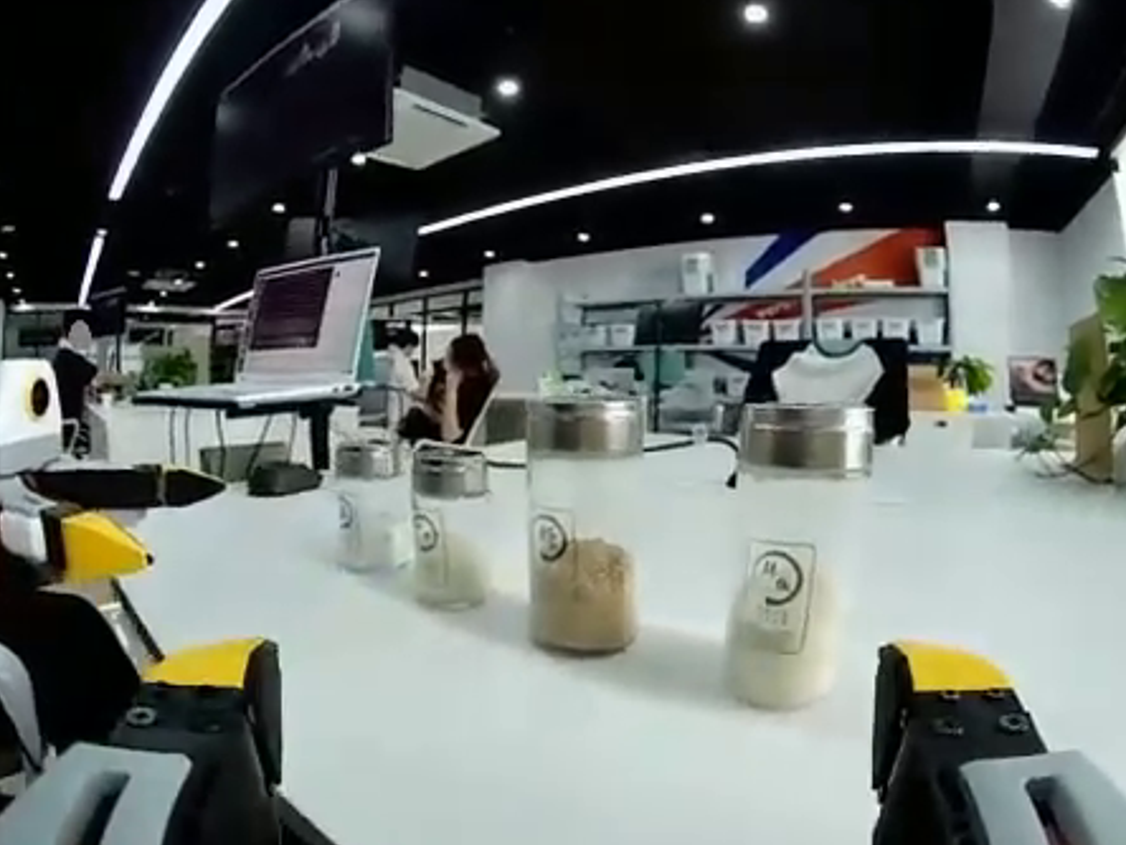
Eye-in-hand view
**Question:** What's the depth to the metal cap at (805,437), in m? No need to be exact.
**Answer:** 0.17 m

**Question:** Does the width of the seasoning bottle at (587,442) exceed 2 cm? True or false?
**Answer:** true

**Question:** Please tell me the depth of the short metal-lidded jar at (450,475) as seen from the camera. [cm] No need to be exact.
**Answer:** 28 cm

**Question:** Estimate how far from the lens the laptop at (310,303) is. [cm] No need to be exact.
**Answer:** 87 cm

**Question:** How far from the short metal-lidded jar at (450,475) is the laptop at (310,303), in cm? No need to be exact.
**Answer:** 76 cm

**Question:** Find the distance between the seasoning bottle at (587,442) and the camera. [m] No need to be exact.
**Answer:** 0.23 m

